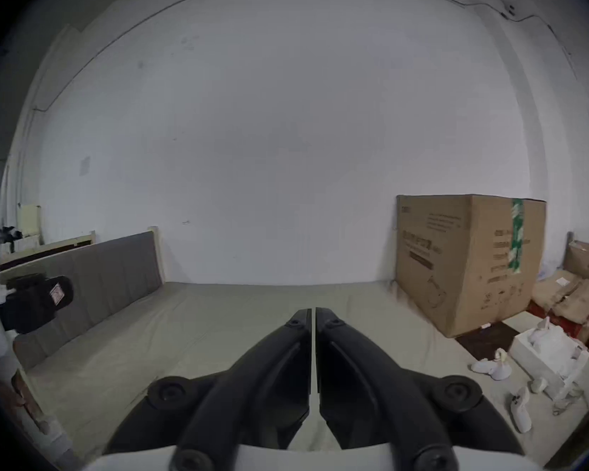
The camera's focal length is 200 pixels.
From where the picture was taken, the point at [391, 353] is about 51.2 centimeters away.
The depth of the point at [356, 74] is 90.4 centimeters.
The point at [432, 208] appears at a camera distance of 66.6 centimeters.
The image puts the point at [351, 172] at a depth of 102.7 centimeters.
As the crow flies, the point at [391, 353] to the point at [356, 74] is 139.3 centimeters.
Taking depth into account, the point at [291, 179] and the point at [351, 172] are 33.0 centimeters apart.
